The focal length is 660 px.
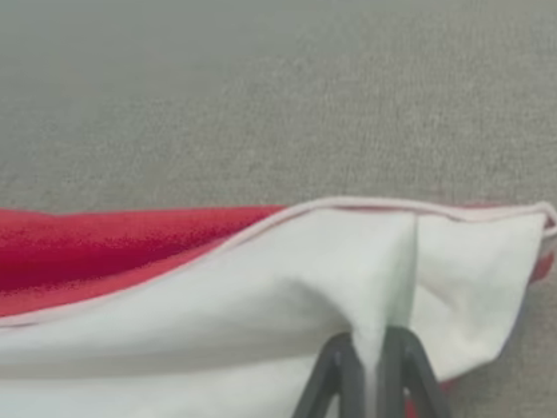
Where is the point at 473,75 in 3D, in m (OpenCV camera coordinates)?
(0.075, -0.052, 0.257)

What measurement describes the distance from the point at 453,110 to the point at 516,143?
3.2 cm

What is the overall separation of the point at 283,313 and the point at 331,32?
0.23 m

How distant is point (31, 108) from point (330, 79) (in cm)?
13.8

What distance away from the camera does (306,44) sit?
0.32 m

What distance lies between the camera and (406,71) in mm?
270

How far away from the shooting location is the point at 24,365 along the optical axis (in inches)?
5.03

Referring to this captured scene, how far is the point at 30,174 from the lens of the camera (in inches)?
10.54

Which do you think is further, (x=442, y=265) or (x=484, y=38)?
(x=484, y=38)

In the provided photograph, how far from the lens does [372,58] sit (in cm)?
28.8

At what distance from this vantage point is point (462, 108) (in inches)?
9.33

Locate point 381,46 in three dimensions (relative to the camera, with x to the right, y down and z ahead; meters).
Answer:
(0.045, -0.071, 0.296)

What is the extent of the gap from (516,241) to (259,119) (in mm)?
146

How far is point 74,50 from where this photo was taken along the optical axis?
37.8 centimetres

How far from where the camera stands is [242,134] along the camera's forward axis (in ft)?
0.84

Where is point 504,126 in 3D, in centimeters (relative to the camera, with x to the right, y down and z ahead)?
(7.6, -2.8, 22.3)

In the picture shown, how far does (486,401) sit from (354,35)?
0.21 m

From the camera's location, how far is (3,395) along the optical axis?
127 millimetres

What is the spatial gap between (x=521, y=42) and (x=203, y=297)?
21.0 cm
